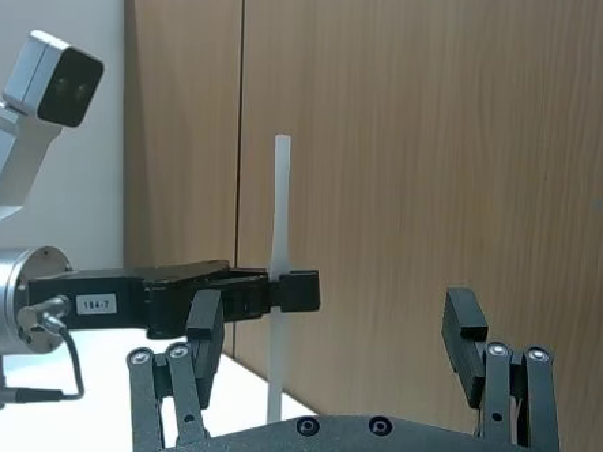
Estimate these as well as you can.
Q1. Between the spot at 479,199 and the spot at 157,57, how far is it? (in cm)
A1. 55.8

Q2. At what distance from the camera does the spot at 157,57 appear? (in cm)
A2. 78.4

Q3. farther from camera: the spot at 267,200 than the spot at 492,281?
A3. yes

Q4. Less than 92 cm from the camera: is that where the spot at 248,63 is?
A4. yes

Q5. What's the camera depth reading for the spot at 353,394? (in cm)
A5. 55.7

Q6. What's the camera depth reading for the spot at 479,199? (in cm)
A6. 42.3

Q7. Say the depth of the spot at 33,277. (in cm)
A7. 27.6

